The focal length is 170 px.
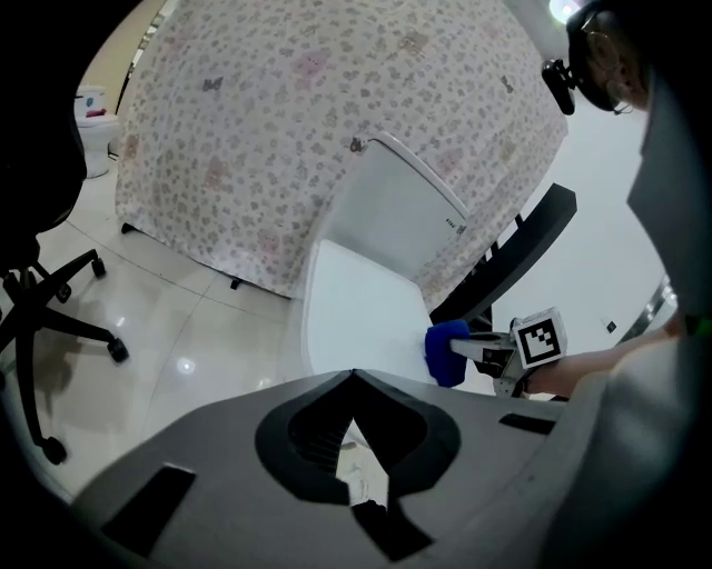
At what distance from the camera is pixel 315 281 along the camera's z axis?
11.69 inches

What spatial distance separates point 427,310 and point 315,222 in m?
0.864

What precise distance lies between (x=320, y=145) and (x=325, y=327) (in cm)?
56.0

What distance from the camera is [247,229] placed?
1.929 feet

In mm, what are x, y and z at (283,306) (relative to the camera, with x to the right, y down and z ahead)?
(-327, 104, 705)

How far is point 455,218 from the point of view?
0.437 m

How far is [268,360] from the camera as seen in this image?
51.6 cm

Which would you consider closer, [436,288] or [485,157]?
[485,157]

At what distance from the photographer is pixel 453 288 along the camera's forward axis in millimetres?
963

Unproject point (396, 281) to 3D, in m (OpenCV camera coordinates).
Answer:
(0.112, -0.003, 0.468)

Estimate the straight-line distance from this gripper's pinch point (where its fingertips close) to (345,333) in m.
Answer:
0.155

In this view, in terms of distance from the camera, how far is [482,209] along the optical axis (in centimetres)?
69.5

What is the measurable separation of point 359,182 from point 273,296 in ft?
1.959

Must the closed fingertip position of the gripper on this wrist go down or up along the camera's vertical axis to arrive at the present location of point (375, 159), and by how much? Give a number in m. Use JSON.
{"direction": "up", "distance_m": 0.328}

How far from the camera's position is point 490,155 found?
50.5cm

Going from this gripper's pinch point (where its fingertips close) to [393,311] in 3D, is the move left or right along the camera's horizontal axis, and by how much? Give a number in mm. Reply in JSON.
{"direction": "right", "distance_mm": 75}

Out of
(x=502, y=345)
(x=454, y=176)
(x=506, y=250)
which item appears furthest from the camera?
(x=506, y=250)

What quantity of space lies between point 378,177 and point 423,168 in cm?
11.0

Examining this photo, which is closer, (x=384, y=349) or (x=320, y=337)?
(x=320, y=337)

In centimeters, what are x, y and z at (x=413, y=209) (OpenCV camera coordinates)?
(14.8, -19.3, 40.9)

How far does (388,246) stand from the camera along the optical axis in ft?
1.554

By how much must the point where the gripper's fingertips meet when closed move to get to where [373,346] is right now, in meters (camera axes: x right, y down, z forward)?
(0.020, 0.056, 0.166)

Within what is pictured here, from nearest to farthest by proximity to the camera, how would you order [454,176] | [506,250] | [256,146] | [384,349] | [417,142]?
[384,349], [256,146], [417,142], [454,176], [506,250]

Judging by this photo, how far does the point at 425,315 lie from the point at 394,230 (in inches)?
10.06

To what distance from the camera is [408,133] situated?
45.2 centimetres

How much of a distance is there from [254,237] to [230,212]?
135 millimetres

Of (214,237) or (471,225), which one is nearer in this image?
(214,237)
